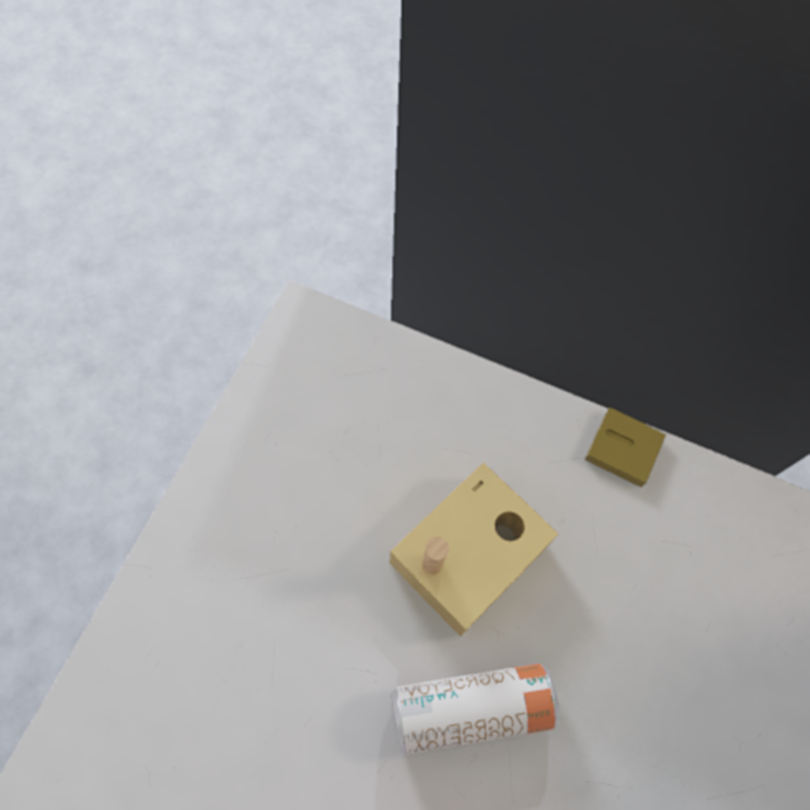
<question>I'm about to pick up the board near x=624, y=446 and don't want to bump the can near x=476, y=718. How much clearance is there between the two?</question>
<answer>20.1 cm</answer>
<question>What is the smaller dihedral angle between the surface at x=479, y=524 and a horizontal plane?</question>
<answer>0°</answer>
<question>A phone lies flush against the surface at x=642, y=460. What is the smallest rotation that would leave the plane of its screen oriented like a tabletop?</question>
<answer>0°</answer>
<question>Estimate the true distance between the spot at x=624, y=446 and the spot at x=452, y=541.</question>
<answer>20.5 cm</answer>
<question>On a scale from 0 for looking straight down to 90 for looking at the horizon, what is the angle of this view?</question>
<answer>23°</answer>
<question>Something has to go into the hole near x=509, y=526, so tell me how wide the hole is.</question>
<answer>2.7 cm</answer>
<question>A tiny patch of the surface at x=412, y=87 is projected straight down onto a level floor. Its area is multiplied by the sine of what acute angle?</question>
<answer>0°</answer>
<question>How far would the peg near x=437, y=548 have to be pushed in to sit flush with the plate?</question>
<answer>6.5 cm</answer>
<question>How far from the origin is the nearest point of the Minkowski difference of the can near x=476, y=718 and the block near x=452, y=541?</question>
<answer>3.4 cm</answer>
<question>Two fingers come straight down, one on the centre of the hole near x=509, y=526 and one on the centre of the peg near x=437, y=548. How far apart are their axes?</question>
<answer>7.7 cm</answer>
